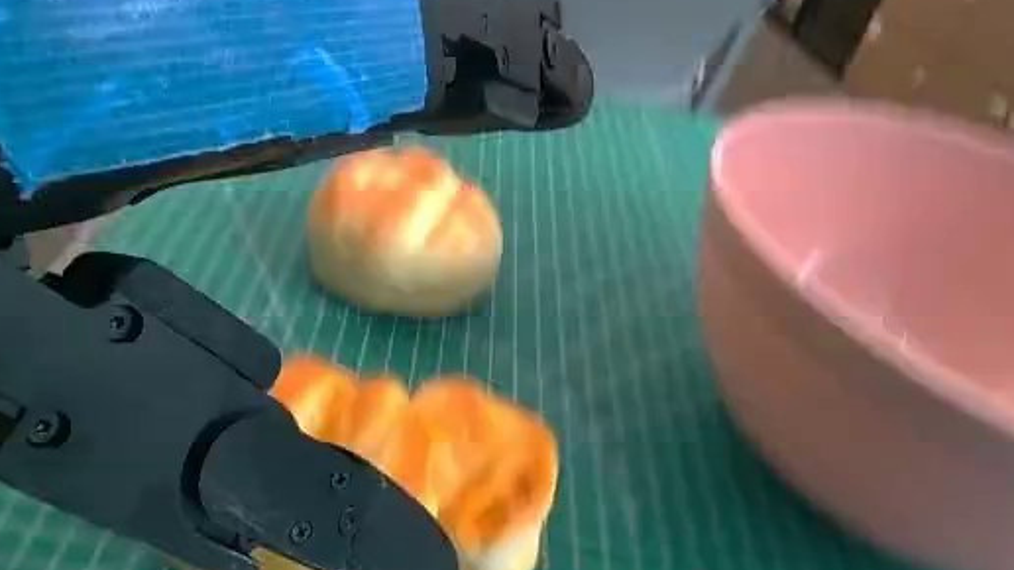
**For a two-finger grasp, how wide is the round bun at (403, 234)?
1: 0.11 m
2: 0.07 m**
2

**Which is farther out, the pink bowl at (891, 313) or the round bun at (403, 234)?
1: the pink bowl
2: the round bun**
1

